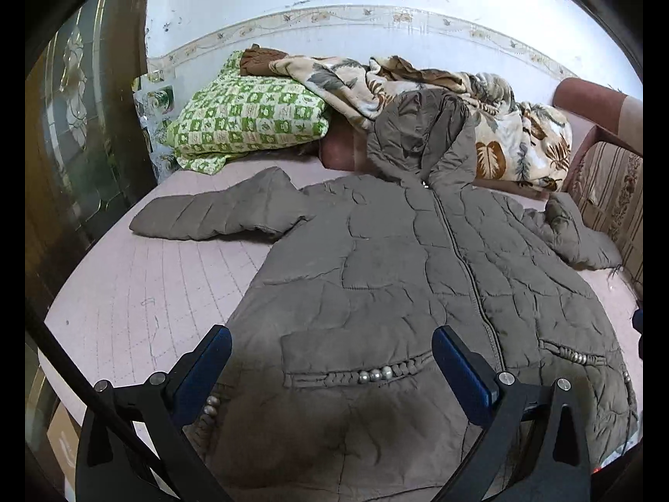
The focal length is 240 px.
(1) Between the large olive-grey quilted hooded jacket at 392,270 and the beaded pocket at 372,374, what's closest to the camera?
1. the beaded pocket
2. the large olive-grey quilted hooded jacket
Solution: 1. the beaded pocket
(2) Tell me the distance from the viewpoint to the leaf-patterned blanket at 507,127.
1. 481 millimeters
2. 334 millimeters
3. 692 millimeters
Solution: 1. 481 millimeters
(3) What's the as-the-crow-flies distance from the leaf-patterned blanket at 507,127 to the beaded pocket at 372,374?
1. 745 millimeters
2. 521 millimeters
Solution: 1. 745 millimeters
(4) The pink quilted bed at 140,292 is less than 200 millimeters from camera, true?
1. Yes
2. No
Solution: 2. No
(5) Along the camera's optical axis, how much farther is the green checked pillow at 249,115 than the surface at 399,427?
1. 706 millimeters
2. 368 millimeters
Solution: 2. 368 millimeters
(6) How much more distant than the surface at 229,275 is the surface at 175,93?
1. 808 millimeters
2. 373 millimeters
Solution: 2. 373 millimeters
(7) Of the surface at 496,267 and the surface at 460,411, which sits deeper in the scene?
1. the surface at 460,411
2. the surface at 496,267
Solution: 2. the surface at 496,267
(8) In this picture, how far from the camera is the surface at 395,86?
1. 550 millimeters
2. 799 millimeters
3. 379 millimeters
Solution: 1. 550 millimeters
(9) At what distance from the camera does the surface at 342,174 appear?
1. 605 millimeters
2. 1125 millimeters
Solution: 1. 605 millimeters
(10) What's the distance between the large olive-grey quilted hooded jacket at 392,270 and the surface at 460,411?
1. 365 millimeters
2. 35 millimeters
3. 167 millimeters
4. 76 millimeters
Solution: 3. 167 millimeters
